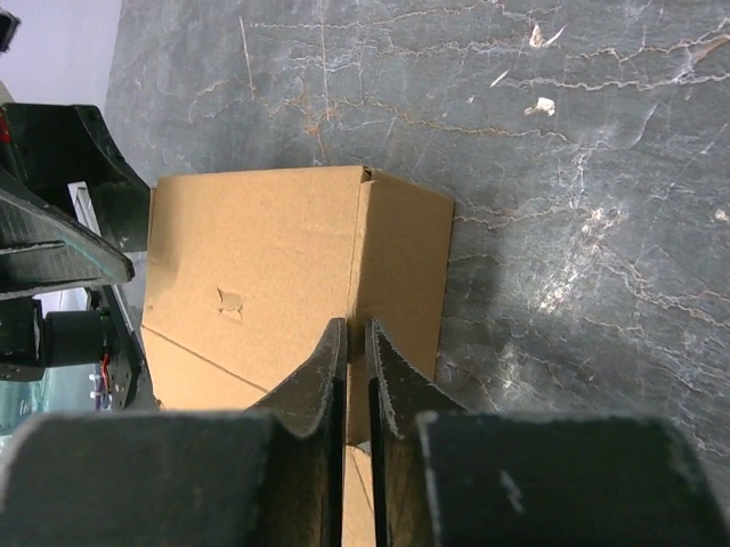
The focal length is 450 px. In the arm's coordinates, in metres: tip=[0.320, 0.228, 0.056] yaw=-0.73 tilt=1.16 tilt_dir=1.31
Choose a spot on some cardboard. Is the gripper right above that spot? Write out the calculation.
Cardboard: pixel (262, 255)
Spot straight below the gripper: (417, 325)
Gap right in the image ≈ -0.049 m
Gap up in the image ≈ 0.028 m
Image right, in the arm's axes = (cos(yaw), sin(yaw)) = (cos(-0.73), sin(-0.73)) = (0.745, -0.667)
Image up, in the arm's axes = (-sin(yaw), cos(yaw)) = (0.667, 0.745)
Move = gap right × image right + gap up × image up = -0.049 × (0.745, -0.667) + 0.028 × (0.667, 0.745) = (-0.018, 0.054) m
New position = tip + move = (0.320, 0.228) + (-0.018, 0.054) = (0.302, 0.282) m
Length of the move = √((-0.018)² + 0.054²) = 0.057 m
Lined up (within 0.02 m)? 0.057 ≥ 0.02, so no
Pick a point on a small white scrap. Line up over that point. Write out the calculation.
Small white scrap: pixel (545, 105)
Spot straight below the gripper: (417, 325)
Gap right in the image ≈ 0.047 m
Gap up in the image ≈ 0.076 m
Image right, in the arm's axes = (cos(yaw), sin(yaw)) = (cos(-0.73), sin(-0.73)) = (0.745, -0.667)
Image up, in the arm's axes = (-sin(yaw), cos(yaw)) = (0.667, 0.745)
Move = gap right × image right + gap up × image up = 0.047 × (0.745, -0.667) + 0.076 × (0.667, 0.745) = (0.086, 0.025) m
New position = tip + move = (0.320, 0.228) + (0.086, 0.025) = (0.406, 0.253) m
Length of the move = √(0.086² + 0.025²) = 0.090 m
Lined up before moving (within 0.02 m)? 0.090 ≥ 0.02, so no
